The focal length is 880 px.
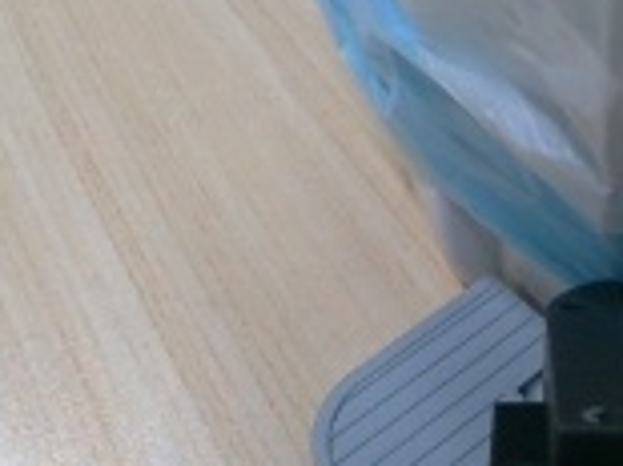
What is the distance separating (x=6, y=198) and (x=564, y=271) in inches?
3.86

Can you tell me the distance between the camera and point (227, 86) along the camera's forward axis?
16.8 centimetres

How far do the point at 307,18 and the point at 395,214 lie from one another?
53mm

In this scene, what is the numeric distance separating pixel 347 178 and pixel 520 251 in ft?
0.182

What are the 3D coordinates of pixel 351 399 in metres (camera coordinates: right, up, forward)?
(0.006, -0.023, 0.121)

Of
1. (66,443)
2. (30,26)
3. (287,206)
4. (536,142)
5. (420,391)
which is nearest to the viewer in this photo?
(536,142)

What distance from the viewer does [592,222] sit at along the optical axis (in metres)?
0.083

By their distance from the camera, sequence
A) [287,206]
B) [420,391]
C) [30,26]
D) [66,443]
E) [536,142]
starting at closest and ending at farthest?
[536,142] → [420,391] → [66,443] → [287,206] → [30,26]

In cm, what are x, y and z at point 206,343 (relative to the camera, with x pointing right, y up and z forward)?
(-1.4, -1.6, 13.4)

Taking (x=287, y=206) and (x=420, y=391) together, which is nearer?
(x=420, y=391)

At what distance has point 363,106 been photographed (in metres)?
0.161

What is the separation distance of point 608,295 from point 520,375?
1.6cm

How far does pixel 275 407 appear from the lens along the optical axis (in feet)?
0.412

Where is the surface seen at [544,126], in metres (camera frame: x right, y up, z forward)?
(0.021, 0.010, 0.077)

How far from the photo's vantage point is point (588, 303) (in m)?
0.089

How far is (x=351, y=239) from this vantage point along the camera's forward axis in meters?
0.142

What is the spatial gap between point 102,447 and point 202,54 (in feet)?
0.261

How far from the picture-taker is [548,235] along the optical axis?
0.091 m

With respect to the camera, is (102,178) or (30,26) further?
(30,26)

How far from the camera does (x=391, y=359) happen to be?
114mm

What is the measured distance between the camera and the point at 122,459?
0.407 ft

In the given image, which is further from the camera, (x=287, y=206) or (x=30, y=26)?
(x=30, y=26)

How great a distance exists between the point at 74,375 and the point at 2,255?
0.027m
